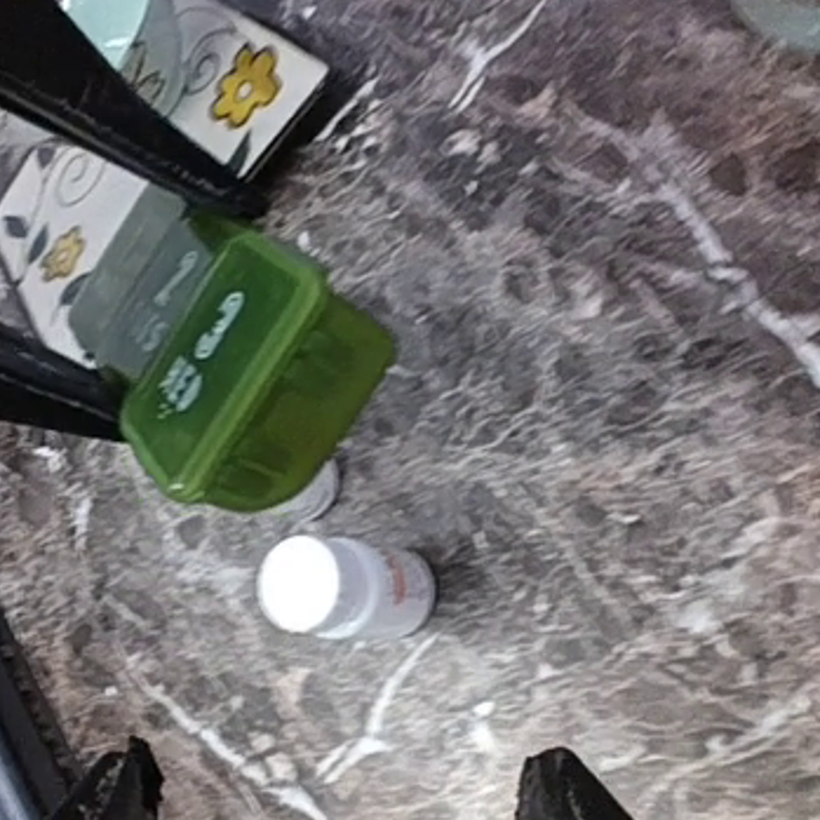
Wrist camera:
**Question:** Which is nearer to bumping into the top border of the picture: the bottle located at (320, 586) or the mug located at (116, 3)?
**Answer:** The mug

**Question:** If the gripper moves left in the camera's view, relative to the mug is it heading toward it or away from it?
**Answer:** Toward it

**Question:** An instruction says 'move ___ from the bottle located at (320, 586) to reach the mug' in the camera's view. Which word would make it wrong, left or right?
**Answer:** Right

